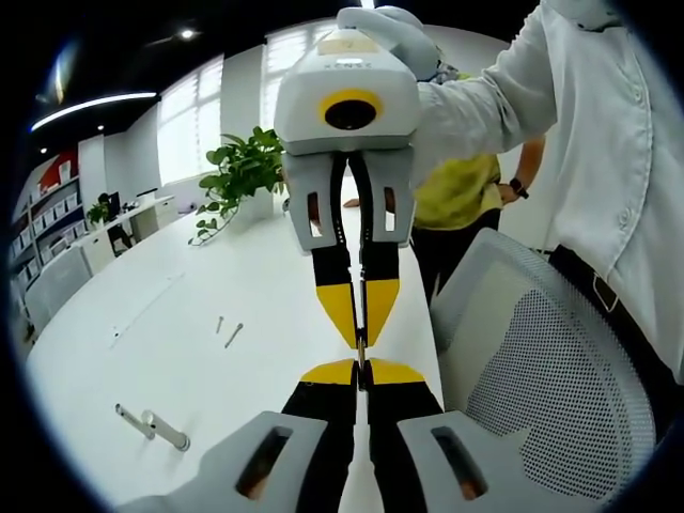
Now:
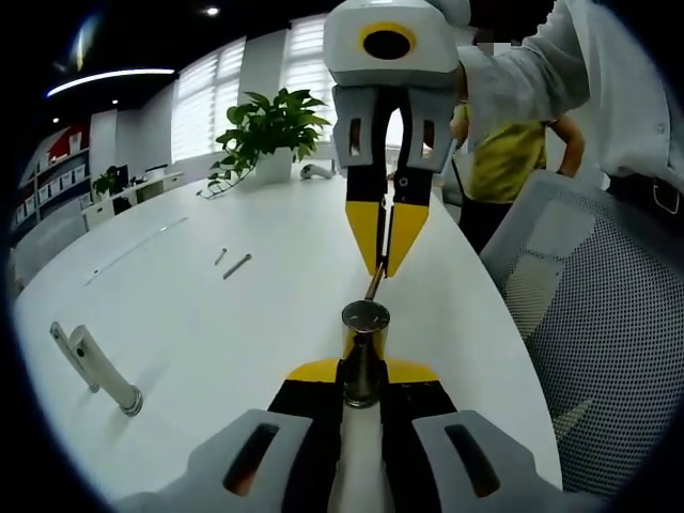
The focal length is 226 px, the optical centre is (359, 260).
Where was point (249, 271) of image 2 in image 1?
[246, 338]
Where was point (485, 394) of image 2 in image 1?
hidden
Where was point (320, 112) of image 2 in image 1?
hidden
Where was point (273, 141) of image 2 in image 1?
[251, 183]
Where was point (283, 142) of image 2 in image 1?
[261, 183]
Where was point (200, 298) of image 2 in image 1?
[212, 365]
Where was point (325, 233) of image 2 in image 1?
[299, 294]
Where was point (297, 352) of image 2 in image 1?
[279, 404]
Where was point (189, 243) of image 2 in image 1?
[192, 307]
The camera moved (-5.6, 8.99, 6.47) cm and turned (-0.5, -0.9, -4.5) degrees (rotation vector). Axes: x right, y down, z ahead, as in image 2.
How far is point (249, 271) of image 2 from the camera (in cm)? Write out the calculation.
Match in image 1: (246, 338)
Lens distortion: too large to triangulate
Depth by eye ≈ 22.6 cm
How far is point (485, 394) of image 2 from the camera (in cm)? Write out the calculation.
Match in image 1: hidden, so can't triangulate
Depth by eye ≈ 11.1 cm
